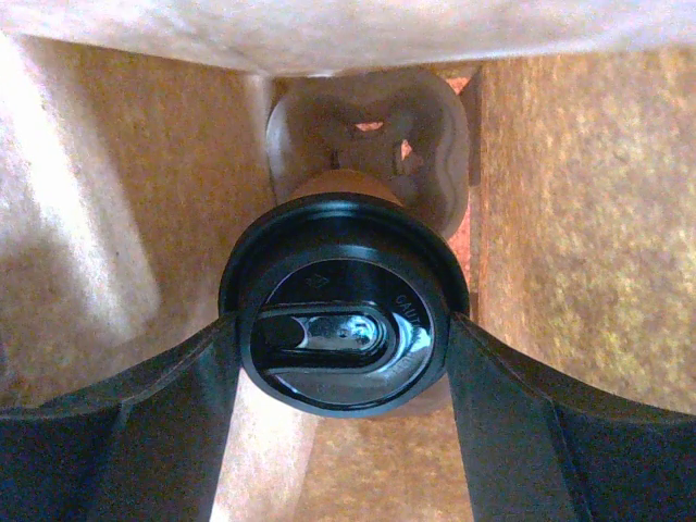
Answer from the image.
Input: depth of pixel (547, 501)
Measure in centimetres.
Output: Estimated at 2.9 cm.
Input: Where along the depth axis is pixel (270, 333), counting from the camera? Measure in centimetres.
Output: Somewhere near 14.2 cm.
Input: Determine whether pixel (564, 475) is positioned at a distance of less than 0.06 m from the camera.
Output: yes
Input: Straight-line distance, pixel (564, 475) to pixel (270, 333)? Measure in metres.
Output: It comes to 0.119 m.
